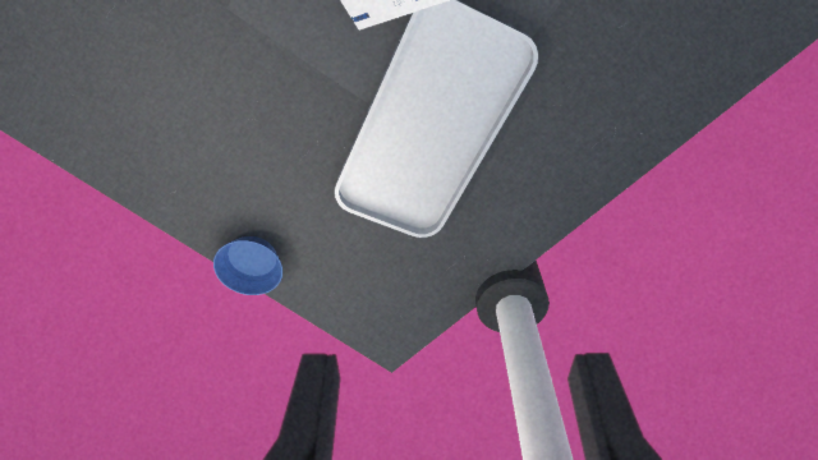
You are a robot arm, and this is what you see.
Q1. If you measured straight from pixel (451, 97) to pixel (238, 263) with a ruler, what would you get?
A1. 32.3 centimetres

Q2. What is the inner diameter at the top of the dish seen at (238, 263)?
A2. 7.7 centimetres

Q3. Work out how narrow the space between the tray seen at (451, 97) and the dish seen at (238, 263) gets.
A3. 9.7 centimetres

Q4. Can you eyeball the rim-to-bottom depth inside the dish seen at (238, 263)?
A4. 2.3 centimetres

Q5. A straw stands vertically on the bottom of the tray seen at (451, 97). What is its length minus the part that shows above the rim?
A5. 1.2 centimetres

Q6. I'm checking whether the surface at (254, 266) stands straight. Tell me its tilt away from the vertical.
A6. 90°

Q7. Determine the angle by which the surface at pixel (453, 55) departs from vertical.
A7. 90°

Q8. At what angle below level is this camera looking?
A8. 57°

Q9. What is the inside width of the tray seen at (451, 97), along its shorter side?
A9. 12.0 centimetres

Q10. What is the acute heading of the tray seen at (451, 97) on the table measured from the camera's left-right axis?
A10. 65°

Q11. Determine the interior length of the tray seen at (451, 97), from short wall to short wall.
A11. 23.9 centimetres

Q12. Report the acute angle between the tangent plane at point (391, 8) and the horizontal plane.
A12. 46°

